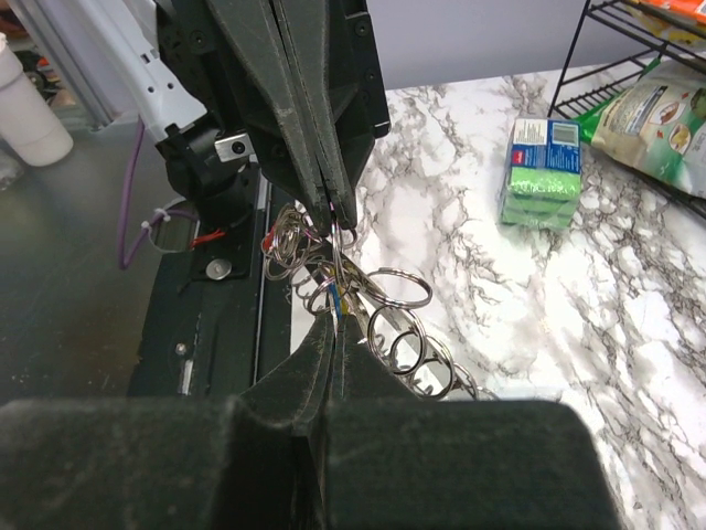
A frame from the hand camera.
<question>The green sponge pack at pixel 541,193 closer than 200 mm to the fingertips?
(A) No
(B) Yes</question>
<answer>A</answer>
